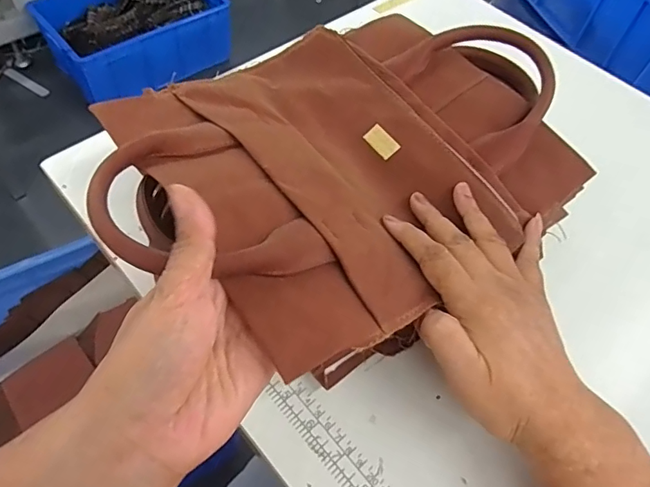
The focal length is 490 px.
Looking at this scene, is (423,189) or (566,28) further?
(566,28)

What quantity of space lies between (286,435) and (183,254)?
152 mm

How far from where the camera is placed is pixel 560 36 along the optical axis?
105.3 centimetres

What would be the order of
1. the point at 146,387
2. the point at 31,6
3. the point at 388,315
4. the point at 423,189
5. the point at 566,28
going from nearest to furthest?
the point at 146,387 → the point at 388,315 → the point at 423,189 → the point at 566,28 → the point at 31,6

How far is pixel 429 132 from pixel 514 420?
0.705 ft

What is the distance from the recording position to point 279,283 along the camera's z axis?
0.264 meters

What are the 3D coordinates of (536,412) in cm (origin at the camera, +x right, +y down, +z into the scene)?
(11.3, 9.1, 26.3)

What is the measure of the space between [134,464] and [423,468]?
0.599 feet

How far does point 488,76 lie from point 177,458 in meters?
0.365

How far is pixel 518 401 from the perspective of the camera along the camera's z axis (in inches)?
10.41

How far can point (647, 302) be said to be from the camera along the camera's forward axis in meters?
0.394

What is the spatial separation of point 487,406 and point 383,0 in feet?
1.679

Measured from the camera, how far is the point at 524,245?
34.8cm

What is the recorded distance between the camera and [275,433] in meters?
0.311

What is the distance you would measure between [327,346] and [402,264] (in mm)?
88

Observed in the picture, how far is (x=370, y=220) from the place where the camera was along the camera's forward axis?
324 millimetres

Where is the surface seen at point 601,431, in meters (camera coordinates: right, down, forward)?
(0.145, 0.099, 0.259)

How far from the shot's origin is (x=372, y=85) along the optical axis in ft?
1.304

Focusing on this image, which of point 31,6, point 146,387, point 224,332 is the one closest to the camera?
point 146,387

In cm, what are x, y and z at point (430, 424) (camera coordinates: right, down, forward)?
(7.0, 12.0, 32.3)

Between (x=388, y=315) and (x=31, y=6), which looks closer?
(x=388, y=315)

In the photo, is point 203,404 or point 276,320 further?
point 276,320

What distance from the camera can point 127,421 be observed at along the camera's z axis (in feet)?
0.647
